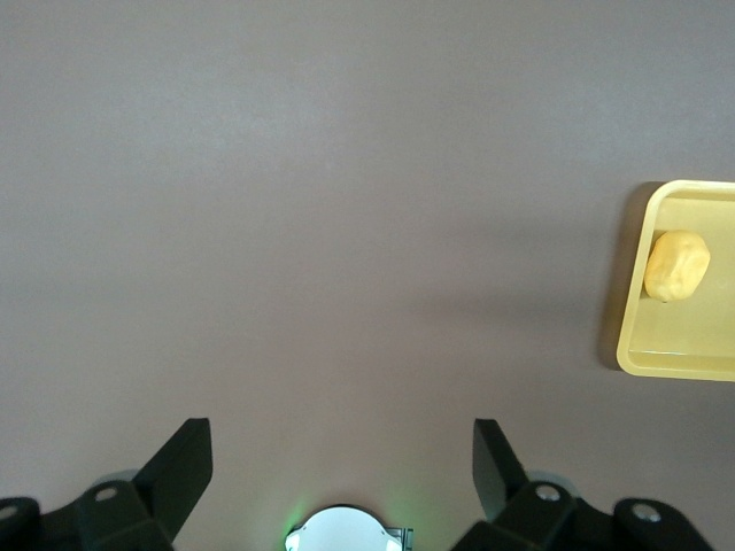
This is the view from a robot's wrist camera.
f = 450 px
**Give an estimate of the overall length of the potato. A rough figure will do. Reply in plain English.**
Roughly 4 in at its longest.

**Determine the distance from the tray near [690, 358] to the potato near [675, 264]. A rough figure will do. Reply in plain English.**
Approximately 6 in.

**how far away is the potato from the camera in this shot
A rough figure will do. Reply in plain English.**
The potato sits about 21 in away.

**Give me the range from the camera to the tray. A rough figure will do. Reply in plain English.**
Depth: 24 in.

